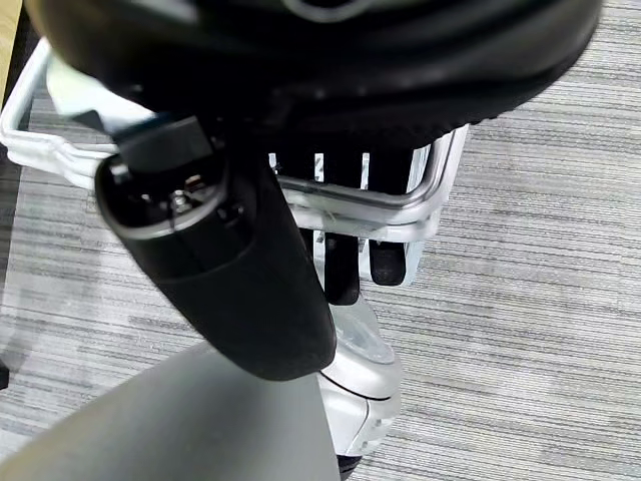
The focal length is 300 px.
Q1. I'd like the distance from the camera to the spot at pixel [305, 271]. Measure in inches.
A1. Estimated at 2.8 in.

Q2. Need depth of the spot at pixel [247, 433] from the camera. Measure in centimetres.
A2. Somewhere near 10.6 cm.

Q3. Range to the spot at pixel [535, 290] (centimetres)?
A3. I'd estimate 51.0 cm.

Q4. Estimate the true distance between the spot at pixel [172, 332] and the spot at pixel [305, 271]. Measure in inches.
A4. It comes to 24.4 in.

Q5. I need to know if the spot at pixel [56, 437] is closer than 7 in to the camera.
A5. Yes.

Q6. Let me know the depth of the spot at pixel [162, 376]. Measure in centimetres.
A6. Around 10.2 cm.

